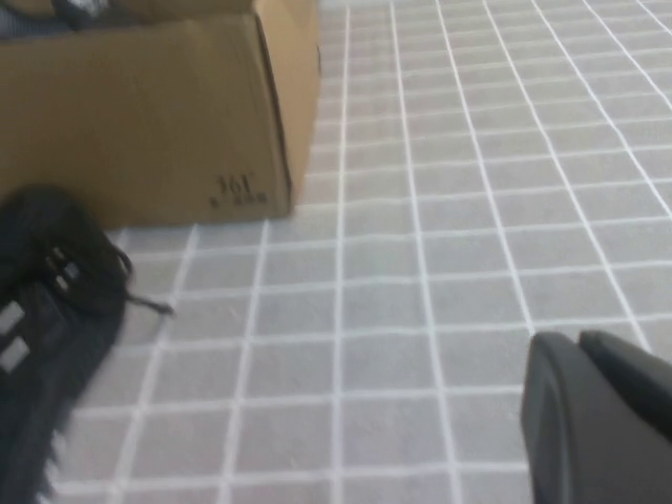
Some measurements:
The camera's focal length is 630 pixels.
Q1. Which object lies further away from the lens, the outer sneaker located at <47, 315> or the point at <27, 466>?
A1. The outer sneaker located at <47, 315>.

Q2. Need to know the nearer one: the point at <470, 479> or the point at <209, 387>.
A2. The point at <470, 479>.

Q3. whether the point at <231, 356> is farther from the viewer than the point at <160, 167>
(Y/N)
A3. N.

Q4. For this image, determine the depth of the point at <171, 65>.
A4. About 347 millimetres.

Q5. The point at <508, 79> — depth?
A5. About 531 millimetres.

